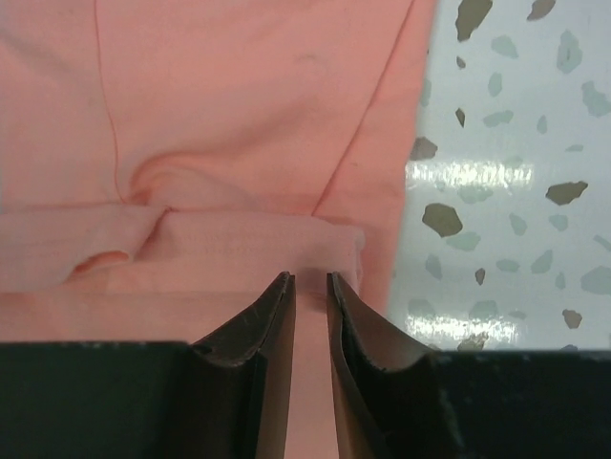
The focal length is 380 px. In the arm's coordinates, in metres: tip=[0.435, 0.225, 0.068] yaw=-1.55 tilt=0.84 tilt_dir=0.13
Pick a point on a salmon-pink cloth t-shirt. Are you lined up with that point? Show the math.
Salmon-pink cloth t-shirt: at (198, 148)
Where the gripper would land if lowered straight down: (318, 269)
Offset right in the picture ~ -0.062 m
Offset up in the picture ~ 0.060 m
Picture right, in the arm's axes = (cos(yaw), sin(yaw)) = (cos(-1.55), sin(-1.55)) = (0.021, -1.000)
Picture up, in the arm's axes = (-sin(yaw), cos(yaw)) = (1.000, 0.021)
Move = offset right * picture right + offset up * picture up = -0.062 * (0.021, -1.000) + 0.060 * (1.000, 0.021) = (0.059, 0.063) m
Target = tip + move = (0.435, 0.225) + (0.059, 0.063) = (0.494, 0.288) m
Length of the move = sqrt(0.059**2 + 0.063**2) = 0.086 m
Lined up (within 0.02 m)? 0.086 >= 0.02, so no
